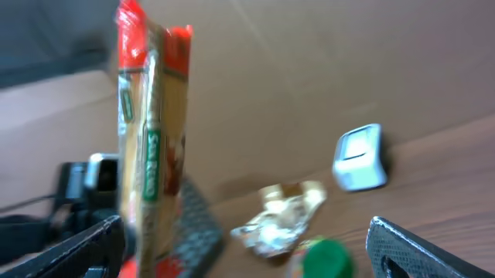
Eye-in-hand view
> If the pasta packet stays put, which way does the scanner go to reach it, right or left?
left
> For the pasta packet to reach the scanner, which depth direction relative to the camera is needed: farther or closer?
farther
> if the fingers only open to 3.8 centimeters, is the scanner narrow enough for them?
no
